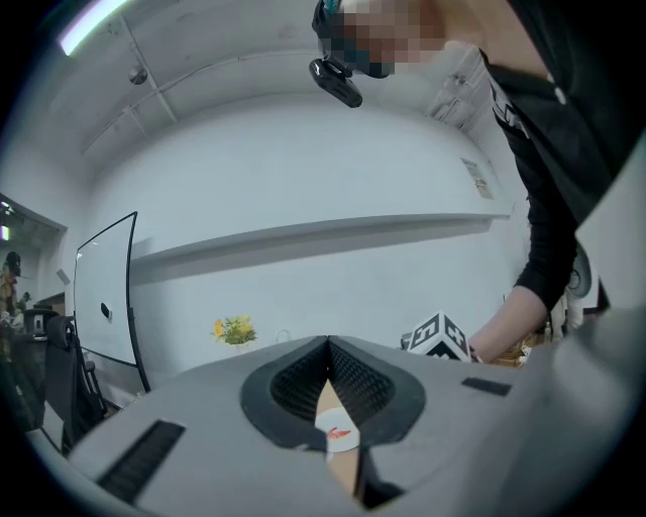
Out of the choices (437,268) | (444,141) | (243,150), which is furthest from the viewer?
(444,141)

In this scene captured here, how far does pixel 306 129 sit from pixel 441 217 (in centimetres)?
130.8

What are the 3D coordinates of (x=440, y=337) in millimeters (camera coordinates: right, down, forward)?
(143, 98, 149)

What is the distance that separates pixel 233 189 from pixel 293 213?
42.4cm

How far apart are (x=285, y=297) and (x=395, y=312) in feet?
2.32

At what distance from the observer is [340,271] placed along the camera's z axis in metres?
0.93

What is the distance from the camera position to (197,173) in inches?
31.74

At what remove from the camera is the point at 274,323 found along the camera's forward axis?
0.82 metres

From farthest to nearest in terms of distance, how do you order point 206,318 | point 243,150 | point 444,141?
point 444,141 → point 243,150 → point 206,318

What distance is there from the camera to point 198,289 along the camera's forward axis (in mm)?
806

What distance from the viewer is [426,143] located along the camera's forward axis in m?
1.22

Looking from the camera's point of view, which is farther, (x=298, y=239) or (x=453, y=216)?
(x=453, y=216)

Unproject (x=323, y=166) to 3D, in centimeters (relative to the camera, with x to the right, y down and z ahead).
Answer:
(-0.7, -61.7, 92.2)

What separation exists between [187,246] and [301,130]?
1167 mm

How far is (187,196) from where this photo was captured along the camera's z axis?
2.501ft

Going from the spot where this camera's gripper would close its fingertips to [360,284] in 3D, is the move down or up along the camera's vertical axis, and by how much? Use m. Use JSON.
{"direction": "down", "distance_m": 0.107}

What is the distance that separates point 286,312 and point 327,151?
1.11 metres

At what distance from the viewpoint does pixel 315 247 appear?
3.091ft

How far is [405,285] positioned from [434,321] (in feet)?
2.85

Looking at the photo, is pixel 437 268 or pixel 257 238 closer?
pixel 257 238

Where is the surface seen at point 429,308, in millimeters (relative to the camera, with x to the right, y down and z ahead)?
(763, 364, 953)

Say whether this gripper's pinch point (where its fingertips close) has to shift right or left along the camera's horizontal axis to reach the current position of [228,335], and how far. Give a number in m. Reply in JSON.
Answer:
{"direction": "left", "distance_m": 0.393}

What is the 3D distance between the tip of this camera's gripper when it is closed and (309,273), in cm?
80.3

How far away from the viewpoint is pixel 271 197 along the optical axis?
82.2cm

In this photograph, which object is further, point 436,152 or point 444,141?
point 444,141

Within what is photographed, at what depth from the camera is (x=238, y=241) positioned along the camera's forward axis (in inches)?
33.69

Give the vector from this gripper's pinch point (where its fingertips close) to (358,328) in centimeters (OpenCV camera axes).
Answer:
(20.1, 37.6, 76.1)
